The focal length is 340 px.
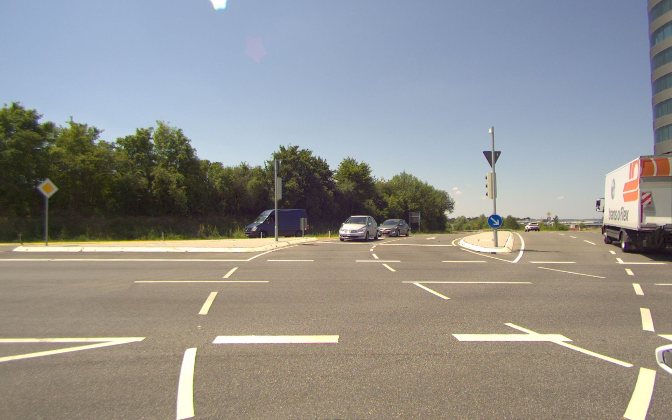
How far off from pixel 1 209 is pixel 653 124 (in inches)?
3061

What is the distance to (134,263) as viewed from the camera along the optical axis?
977 centimetres

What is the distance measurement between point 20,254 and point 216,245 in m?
6.03

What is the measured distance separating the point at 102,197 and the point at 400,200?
147 feet

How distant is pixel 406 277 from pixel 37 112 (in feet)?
115

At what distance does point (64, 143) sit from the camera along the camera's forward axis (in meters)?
26.7

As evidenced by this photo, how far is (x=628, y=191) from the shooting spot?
13.0 metres

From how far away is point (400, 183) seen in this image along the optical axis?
7216 cm

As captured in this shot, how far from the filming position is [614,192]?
1605 centimetres

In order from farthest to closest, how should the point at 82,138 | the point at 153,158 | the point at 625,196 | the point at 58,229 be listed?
the point at 153,158 → the point at 82,138 → the point at 58,229 → the point at 625,196

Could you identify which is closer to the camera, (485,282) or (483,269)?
(485,282)

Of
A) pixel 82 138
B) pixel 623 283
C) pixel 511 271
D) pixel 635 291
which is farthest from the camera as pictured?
pixel 82 138

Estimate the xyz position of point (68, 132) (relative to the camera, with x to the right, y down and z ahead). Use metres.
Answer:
(-21.88, -6.19, 27.88)

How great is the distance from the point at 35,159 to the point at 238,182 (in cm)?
1653

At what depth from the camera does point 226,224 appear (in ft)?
113

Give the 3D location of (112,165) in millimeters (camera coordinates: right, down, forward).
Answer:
(-19448, -3929, 29651)

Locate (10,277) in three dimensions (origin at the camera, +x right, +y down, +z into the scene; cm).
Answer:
(-728, 139, 765)

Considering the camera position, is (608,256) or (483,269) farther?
(608,256)

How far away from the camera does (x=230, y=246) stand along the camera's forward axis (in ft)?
45.4

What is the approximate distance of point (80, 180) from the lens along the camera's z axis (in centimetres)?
2809

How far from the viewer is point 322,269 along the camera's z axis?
374 inches

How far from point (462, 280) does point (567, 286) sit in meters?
2.12
